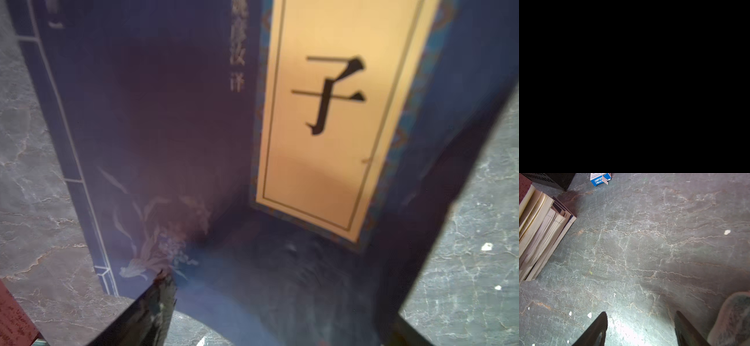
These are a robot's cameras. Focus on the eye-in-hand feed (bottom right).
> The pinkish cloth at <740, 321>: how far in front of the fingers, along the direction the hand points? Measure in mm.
I'd say 8 mm.
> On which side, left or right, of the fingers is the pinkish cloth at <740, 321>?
Pretty sure it's right.
